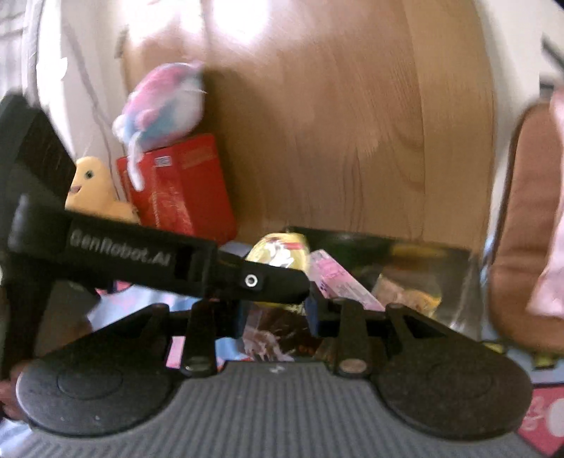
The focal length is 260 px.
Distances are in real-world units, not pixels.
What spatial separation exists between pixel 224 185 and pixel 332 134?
8.55 inches

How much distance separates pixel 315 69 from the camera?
0.300 metres

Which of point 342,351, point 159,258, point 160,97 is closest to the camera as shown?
point 342,351

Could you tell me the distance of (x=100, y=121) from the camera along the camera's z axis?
0.611 meters

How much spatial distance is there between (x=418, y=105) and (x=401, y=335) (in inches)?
11.19

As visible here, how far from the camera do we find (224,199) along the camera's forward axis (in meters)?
0.464

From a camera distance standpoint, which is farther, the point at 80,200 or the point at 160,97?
the point at 80,200

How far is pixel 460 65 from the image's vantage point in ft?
0.639

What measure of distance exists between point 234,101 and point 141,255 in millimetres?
388

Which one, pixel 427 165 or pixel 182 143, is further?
pixel 182 143

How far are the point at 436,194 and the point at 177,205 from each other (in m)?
0.389

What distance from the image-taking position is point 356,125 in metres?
0.309

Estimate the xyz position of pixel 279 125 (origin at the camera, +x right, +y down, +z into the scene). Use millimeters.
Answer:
(4, -154, 374)

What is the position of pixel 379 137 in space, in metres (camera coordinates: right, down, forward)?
(0.129, -0.113, 0.300)

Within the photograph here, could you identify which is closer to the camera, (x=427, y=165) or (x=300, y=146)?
(x=427, y=165)

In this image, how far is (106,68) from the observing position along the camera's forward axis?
0.563 m

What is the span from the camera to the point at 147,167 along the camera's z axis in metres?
0.396

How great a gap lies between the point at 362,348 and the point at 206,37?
502mm

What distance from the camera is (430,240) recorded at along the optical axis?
328mm

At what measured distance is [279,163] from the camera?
40.5 cm

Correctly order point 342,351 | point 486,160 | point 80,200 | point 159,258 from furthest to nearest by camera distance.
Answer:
point 80,200, point 486,160, point 159,258, point 342,351

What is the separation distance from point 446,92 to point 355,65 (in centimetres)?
11.5

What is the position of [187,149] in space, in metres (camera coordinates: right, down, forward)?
(-0.141, -0.124, 0.384)
